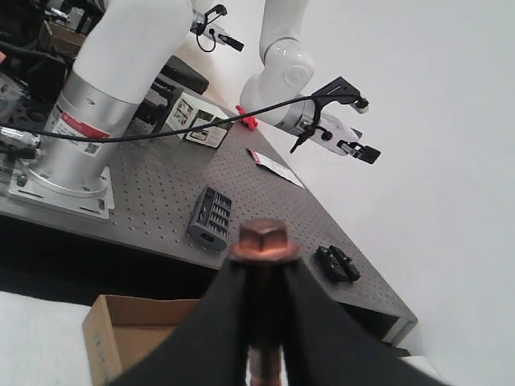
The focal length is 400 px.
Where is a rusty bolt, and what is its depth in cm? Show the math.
Position in the image: (263, 243)
Endpoints: (264, 261), (265, 218)
Apparent size = √((265 - 264)² + (261 - 218)²) = 43 px
Real size ≈ 1.2 cm
Distance from the camera = focal length · real size / apparent size = 400 · 1.2 / 43 = 11.2 cm
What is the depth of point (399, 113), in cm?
112.1
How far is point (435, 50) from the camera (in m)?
1.065
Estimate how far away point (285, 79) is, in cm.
65.9
